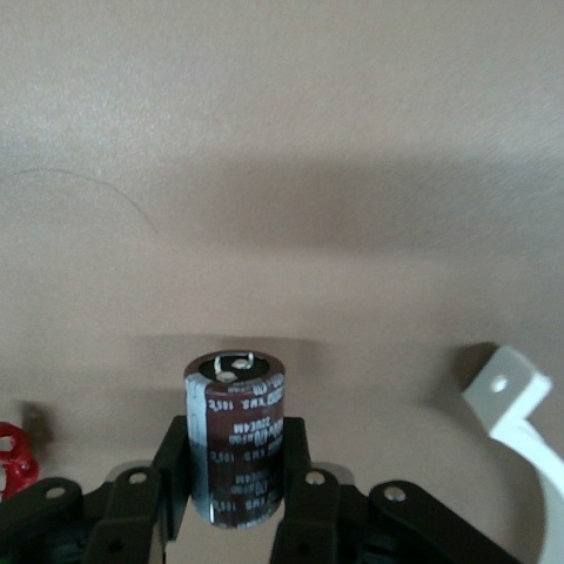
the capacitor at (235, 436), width I'd say 2.8 cm.
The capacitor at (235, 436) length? around 5.3 cm
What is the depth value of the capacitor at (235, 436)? 12.9 cm or so.
